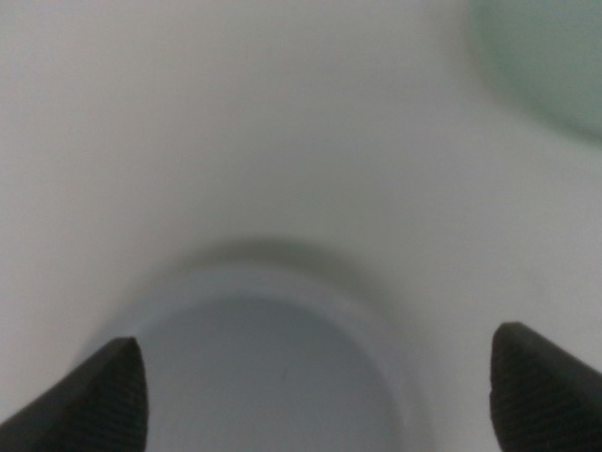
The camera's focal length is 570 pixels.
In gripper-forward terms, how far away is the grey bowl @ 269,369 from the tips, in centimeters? 14.8 cm
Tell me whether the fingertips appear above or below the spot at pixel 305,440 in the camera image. above
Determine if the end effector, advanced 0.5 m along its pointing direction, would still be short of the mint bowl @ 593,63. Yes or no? no
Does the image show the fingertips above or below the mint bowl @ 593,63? below
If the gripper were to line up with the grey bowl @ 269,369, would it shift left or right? left
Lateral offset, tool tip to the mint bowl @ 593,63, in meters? 0.179 m to the right
